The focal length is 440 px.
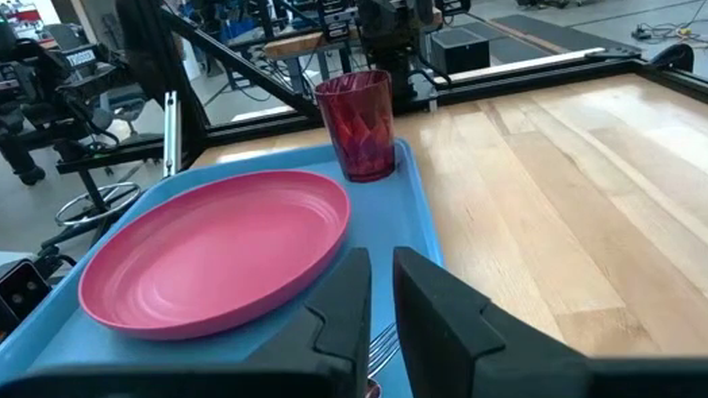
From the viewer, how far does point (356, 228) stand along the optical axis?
0.433m

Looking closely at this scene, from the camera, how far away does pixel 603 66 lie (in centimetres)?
68.8

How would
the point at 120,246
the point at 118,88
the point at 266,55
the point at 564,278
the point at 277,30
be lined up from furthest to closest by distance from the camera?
the point at 277,30
the point at 266,55
the point at 118,88
the point at 120,246
the point at 564,278

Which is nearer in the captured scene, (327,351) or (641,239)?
(327,351)

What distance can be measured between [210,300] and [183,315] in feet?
0.077

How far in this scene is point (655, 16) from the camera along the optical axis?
12.286ft

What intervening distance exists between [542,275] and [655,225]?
0.111 metres

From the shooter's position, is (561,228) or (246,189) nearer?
(561,228)

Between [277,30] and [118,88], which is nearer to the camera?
[118,88]

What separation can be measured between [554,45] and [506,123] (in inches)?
128.89

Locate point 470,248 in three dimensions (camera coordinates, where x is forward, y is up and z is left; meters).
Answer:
(0.372, -0.042, -0.098)

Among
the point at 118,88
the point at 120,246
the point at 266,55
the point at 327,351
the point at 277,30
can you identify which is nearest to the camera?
the point at 327,351

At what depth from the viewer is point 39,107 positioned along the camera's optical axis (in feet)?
2.397

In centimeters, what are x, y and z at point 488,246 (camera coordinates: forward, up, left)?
(37.1, -4.0, -11.3)

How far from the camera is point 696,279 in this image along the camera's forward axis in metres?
0.296

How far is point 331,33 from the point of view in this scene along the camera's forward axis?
0.544 metres

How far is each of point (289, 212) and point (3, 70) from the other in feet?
1.787

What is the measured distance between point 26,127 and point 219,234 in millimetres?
564

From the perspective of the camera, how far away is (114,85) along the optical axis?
2.990 feet

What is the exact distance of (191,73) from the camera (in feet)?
2.589

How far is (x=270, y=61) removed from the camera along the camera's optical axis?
2.014 meters

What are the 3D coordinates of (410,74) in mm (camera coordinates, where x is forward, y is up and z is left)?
(707, 200, -90)

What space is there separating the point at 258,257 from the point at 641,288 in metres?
0.304
